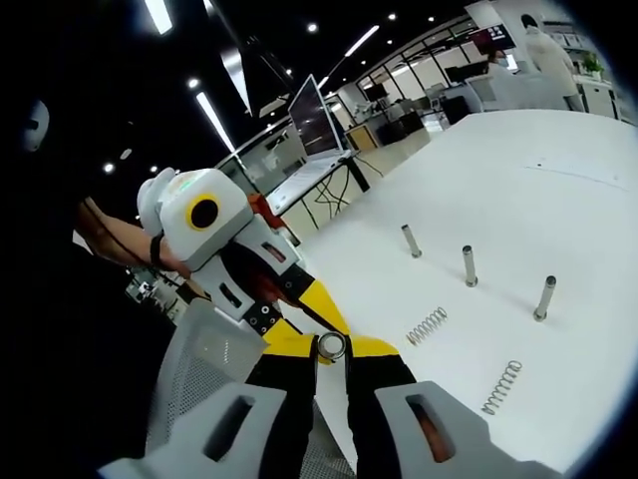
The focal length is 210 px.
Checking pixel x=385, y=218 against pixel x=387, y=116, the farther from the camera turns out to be pixel x=387, y=116.
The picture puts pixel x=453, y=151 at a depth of 54 cm.
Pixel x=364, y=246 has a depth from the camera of 43 cm.
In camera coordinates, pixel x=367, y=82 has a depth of 469 cm.
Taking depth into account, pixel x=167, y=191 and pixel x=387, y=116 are 546 cm apart.
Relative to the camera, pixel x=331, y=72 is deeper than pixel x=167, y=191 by 410 cm.
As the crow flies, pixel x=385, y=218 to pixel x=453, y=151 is 36 cm.
